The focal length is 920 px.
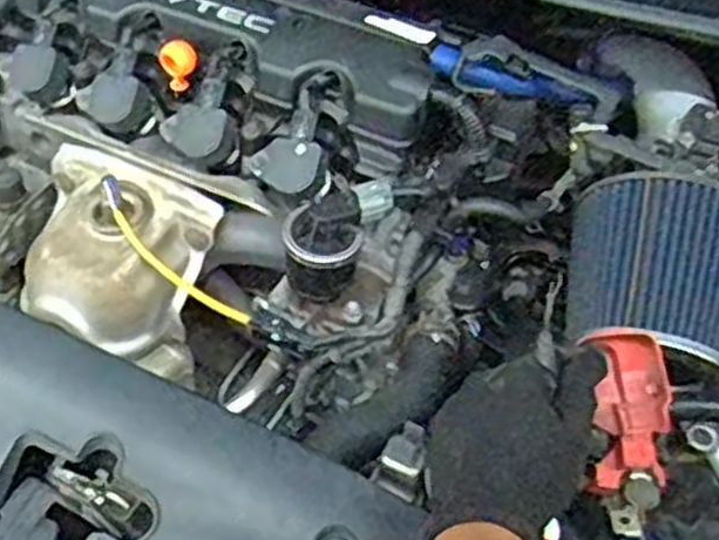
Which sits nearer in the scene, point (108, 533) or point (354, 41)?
point (108, 533)

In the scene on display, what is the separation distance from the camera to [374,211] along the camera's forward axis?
27.35 inches

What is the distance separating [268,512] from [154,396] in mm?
108

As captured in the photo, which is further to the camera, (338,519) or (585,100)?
(585,100)

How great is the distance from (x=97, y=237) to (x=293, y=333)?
0.656 ft

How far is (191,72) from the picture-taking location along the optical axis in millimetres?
778

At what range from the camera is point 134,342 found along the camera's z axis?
0.77m

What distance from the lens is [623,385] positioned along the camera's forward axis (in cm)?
61.1

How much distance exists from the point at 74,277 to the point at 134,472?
0.22 meters

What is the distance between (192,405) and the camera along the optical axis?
602mm

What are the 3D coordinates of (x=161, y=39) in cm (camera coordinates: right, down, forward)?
(-17.8, -20.7, 80.8)

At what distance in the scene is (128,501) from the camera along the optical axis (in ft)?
1.93

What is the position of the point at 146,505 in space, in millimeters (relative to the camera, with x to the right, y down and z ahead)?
(-135, 148, 584)

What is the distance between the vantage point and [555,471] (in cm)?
55.8

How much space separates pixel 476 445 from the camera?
1.855ft

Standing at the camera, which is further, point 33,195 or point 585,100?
point 33,195

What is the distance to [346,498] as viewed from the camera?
0.57m

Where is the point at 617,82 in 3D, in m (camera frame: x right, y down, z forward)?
(0.231, -0.169, 0.840)

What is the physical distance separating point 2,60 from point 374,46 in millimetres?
360

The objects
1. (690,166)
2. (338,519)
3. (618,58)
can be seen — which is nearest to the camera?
(338,519)

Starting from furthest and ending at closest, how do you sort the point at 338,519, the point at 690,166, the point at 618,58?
the point at 618,58
the point at 690,166
the point at 338,519

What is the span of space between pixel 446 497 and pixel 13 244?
1.575ft

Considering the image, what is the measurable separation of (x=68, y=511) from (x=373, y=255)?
0.33 meters
